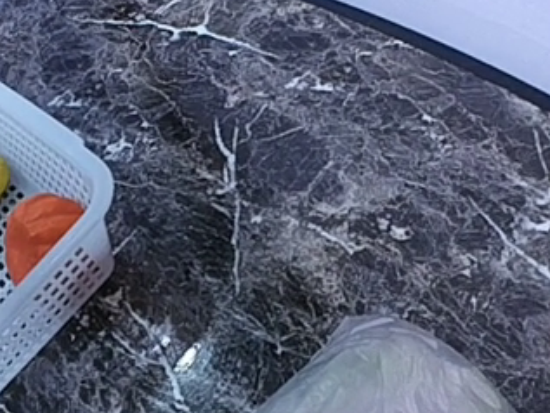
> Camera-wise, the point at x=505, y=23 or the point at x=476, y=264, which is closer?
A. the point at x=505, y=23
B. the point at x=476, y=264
B
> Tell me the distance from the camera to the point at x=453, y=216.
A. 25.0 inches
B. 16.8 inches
B
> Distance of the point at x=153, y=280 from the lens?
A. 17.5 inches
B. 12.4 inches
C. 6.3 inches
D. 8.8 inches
A
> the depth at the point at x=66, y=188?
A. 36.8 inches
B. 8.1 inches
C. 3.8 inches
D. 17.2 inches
D
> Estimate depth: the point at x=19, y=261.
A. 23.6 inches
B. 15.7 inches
B
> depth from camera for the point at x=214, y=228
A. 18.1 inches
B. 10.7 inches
A
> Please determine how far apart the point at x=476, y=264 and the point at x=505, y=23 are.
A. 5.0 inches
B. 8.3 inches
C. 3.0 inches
B
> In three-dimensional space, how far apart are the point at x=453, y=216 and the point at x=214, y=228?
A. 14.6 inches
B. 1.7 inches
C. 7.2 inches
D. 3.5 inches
C
